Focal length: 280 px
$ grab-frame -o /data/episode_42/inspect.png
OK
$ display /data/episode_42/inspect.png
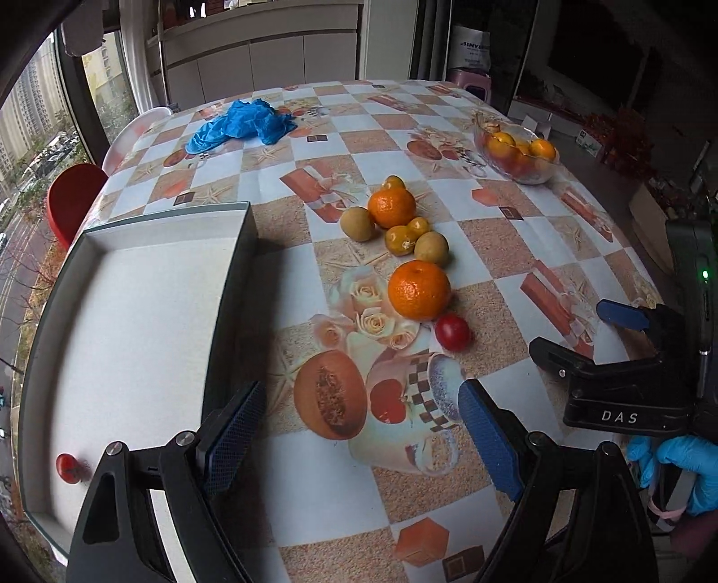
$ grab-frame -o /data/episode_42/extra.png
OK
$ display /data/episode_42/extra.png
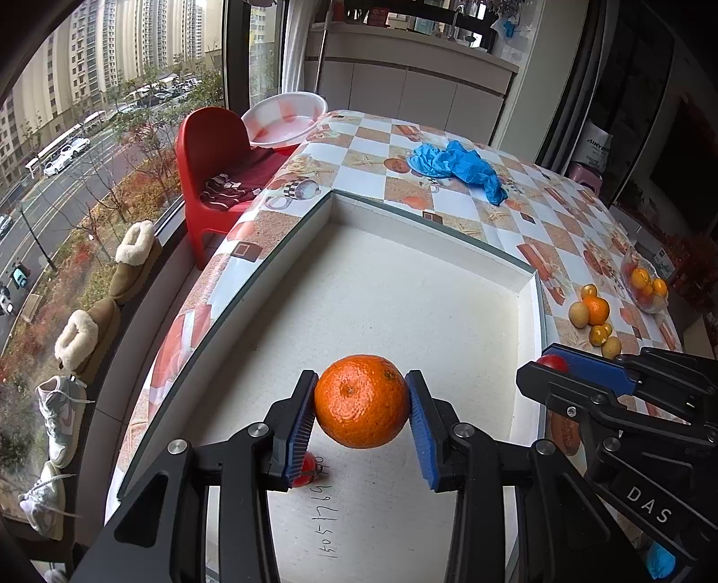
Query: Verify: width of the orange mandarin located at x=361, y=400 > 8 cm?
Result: no
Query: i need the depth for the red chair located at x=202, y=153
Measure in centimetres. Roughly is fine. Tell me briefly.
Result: 63 cm, roughly.
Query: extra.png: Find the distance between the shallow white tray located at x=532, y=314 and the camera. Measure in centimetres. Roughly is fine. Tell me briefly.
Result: Maybe 20 cm.
